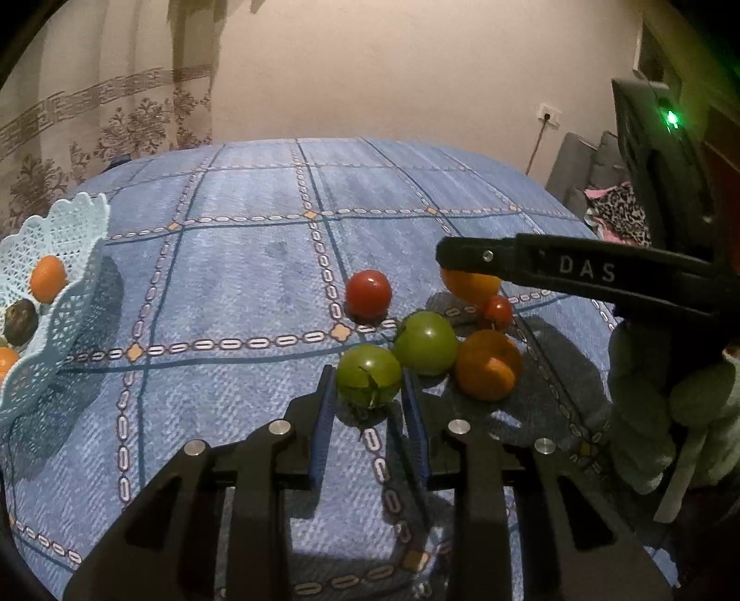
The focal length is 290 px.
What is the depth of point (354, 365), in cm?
11.7
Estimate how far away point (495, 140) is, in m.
1.087
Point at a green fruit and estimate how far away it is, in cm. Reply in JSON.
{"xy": [428, 343], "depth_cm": 13.7}
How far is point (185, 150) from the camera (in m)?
0.352
